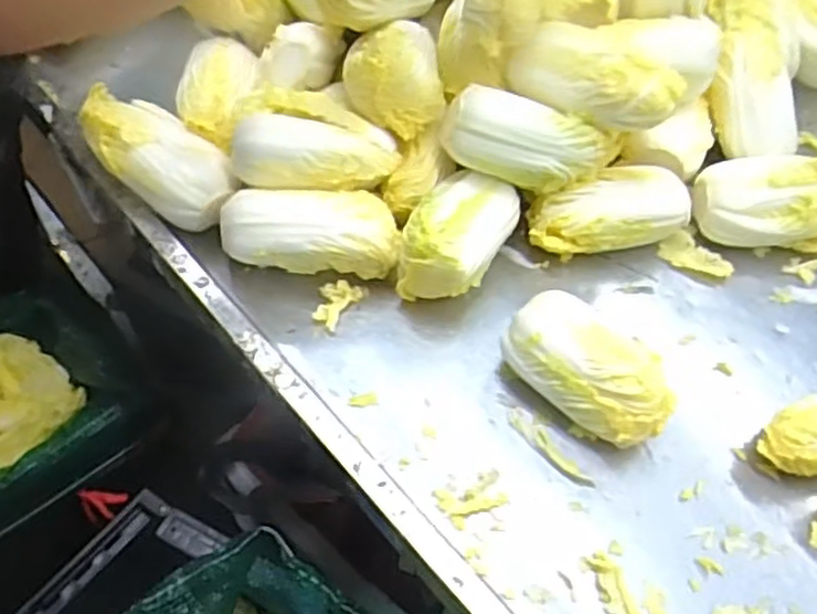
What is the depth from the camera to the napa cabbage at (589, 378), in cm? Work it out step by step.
Edges: (514, 315), (667, 422)
True span across the view ≈ 14.1 cm
Span in the image = sqrt((667 - 514)^2 + (422 - 315)^2) = 187 px
Focal length ≈ 760 px
Distance from the camera = focal length * true span / span in the image = 760 * 14.1 / 187 = 57.3 cm
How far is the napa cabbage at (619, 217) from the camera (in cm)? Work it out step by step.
Edges: (526, 222), (690, 197)
True span across the view ≈ 14.6 cm
Span in the image = sqrt((690 - 526)^2 + (222 - 197)^2) = 166 px
Distance from the camera = focal length * true span / span in the image = 760 * 14.6 / 166 = 66.8 cm
